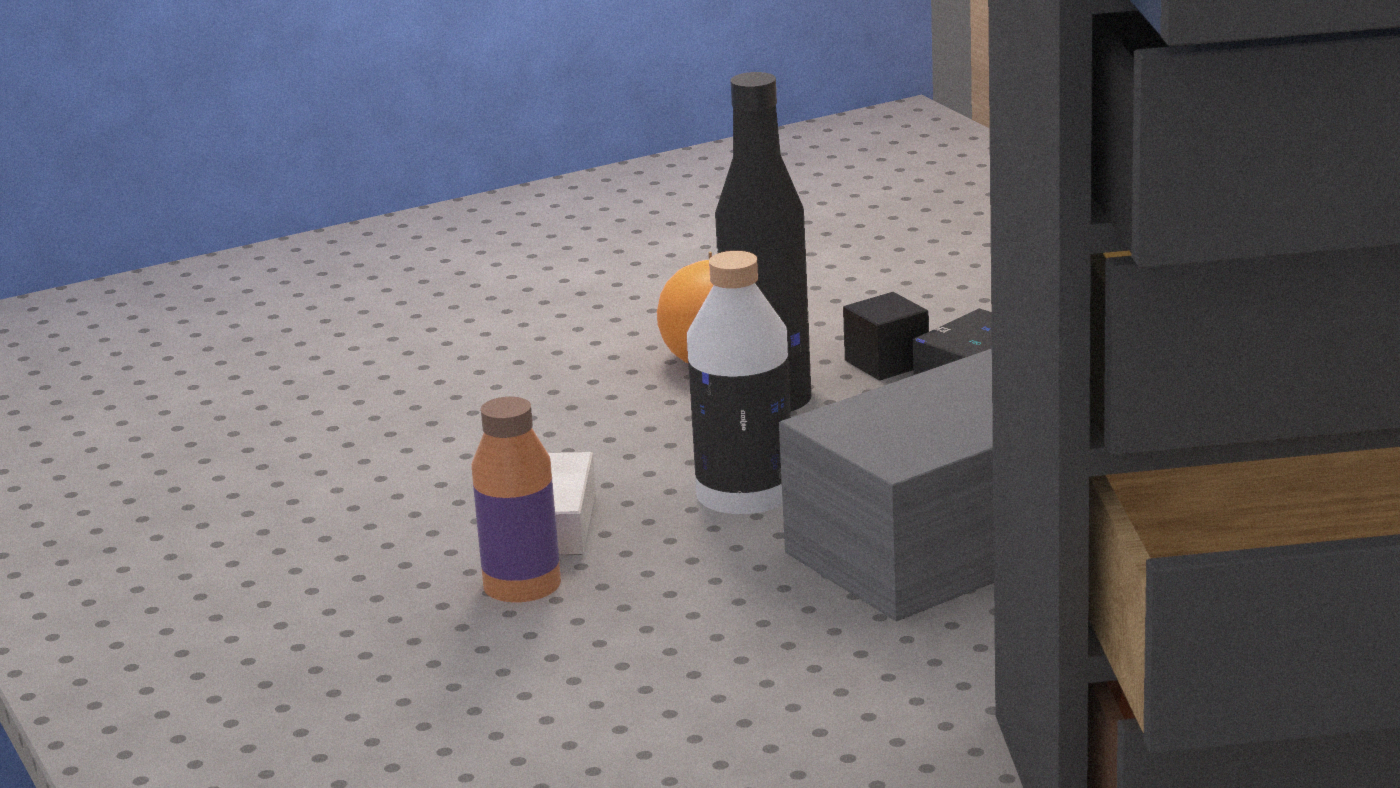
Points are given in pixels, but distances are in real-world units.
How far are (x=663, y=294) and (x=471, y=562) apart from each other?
0.311m

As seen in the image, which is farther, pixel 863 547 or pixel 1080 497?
pixel 863 547

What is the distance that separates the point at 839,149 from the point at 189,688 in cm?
95.5

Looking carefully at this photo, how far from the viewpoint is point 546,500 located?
163.2 centimetres

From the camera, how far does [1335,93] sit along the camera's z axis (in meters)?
1.140

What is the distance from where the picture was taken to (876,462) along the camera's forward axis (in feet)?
5.220

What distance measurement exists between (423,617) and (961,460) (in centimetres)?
33.5

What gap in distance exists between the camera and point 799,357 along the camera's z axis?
73.33 inches

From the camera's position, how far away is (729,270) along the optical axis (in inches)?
66.37

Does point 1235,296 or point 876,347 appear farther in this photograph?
point 876,347

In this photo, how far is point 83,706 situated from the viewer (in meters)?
1.564

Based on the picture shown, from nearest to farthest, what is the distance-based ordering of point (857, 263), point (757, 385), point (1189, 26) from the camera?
point (1189, 26), point (757, 385), point (857, 263)

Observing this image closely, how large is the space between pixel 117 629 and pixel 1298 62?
2.743 ft

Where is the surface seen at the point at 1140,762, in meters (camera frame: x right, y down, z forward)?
(0.207, 0.173, 1.285)

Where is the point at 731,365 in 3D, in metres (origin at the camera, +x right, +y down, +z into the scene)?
(0.020, -0.018, 1.695)

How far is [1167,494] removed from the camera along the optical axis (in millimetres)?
1356

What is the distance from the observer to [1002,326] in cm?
137.4
